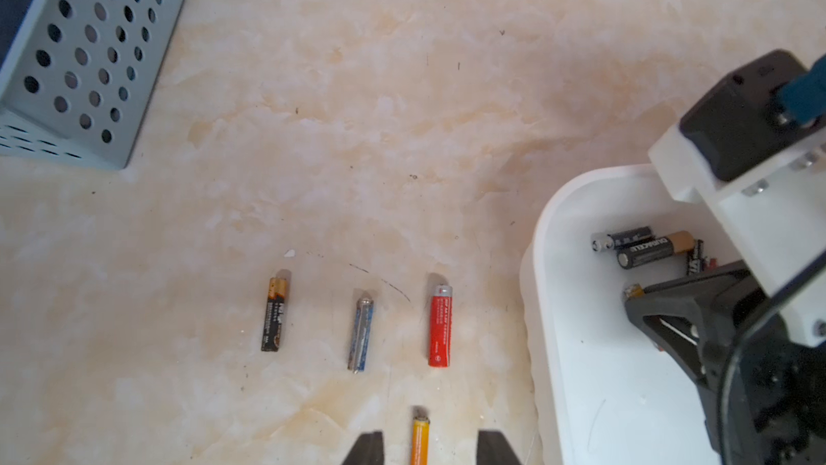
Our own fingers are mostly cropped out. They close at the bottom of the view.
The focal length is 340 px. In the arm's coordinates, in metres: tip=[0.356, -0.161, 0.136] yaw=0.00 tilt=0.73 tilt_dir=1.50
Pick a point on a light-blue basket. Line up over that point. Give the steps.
Light-blue basket: pixel (80, 59)
Going straight down, the gripper lands at: (414, 395)
Gap right in the image ≈ -0.192 m
Gap up in the image ≈ 0.177 m
Image right, in the arm's axes = (cos(yaw), sin(yaw)) = (cos(0.00), sin(0.00)) = (1.000, 0.000)
Image up, in the arm's axes = (-sin(yaw), cos(yaw)) = (0.000, 1.000)
Move = gap right · image right + gap up · image up = -0.192 · (1.000, 0.000) + 0.177 · (0.000, 1.000) = (-0.192, 0.177) m
Target = tip + move = (0.356, -0.161) + (-0.192, 0.177) = (0.164, 0.016) m
Length of the move = √((-0.192)² + 0.177²) = 0.261 m
Lined up before the move (within 0.02 m)? 0.261 ≥ 0.02, so no
